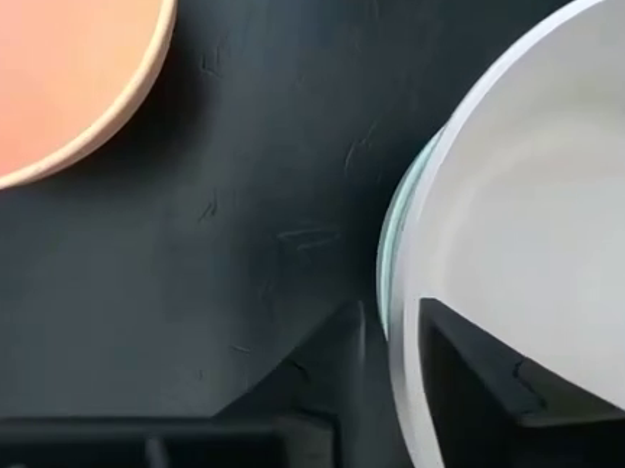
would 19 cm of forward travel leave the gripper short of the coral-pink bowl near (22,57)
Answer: no
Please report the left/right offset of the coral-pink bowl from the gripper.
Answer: Just about 14.8 cm to the left.
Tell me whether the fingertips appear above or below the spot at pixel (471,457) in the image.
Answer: In the image, the fingertips are above the spot at pixel (471,457).
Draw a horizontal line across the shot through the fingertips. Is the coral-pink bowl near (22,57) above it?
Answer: Yes.
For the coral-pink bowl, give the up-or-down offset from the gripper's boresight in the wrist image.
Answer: The coral-pink bowl is 6.2 cm up.
